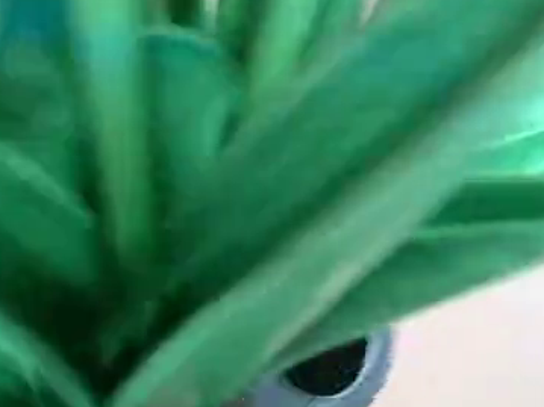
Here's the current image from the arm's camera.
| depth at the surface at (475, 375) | 555 mm |
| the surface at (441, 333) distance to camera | 543 mm |
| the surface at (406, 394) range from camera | 522 mm |
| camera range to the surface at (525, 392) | 579 mm |
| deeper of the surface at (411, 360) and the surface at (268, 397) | The surface at (411, 360) |
